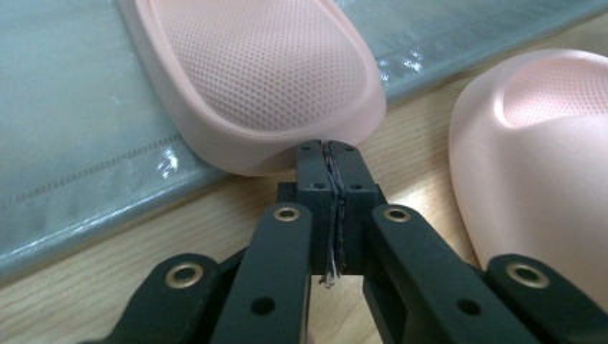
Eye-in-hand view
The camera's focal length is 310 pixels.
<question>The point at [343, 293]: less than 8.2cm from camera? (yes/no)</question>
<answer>no</answer>
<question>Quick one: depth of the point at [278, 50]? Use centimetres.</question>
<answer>12.3</answer>
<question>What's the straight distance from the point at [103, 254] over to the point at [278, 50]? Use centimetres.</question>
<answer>10.3</answer>
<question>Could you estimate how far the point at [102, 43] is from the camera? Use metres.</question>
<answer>0.163</answer>
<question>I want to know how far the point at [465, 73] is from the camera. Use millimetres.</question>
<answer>177</answer>
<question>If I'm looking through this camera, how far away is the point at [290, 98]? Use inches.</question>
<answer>4.6</answer>
